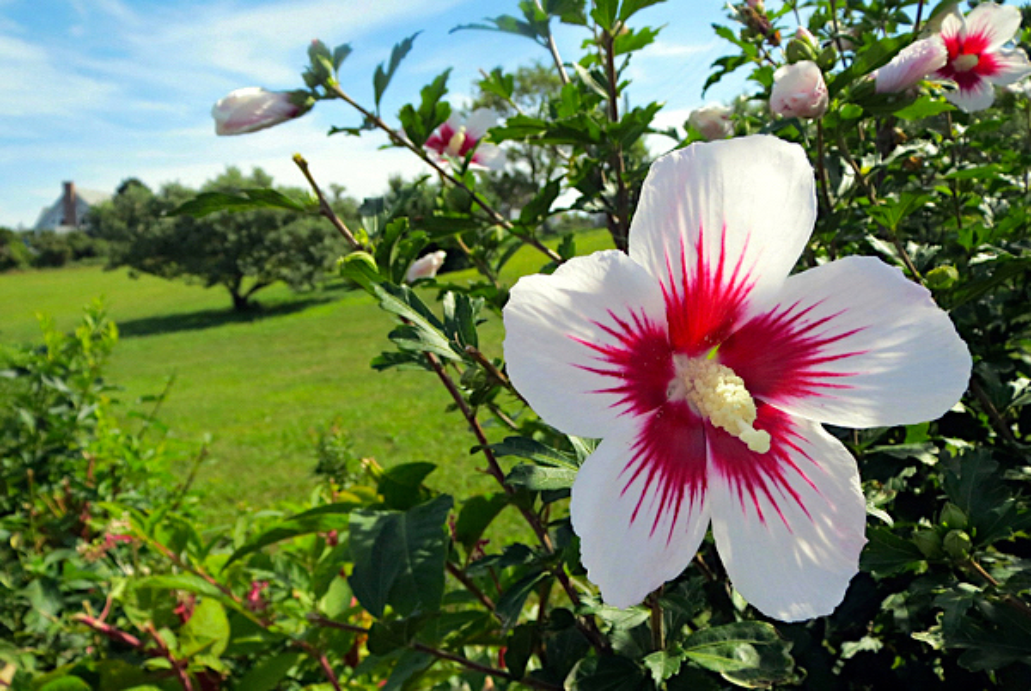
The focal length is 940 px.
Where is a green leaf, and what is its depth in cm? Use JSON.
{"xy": [303, 525], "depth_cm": 23.0}
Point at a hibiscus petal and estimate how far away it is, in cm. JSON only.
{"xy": [853, 348], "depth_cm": 19.8}
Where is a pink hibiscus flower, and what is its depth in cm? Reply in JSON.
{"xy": [727, 380], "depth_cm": 20.0}
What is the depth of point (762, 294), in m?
0.199
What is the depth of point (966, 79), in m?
0.244
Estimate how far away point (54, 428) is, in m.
0.290
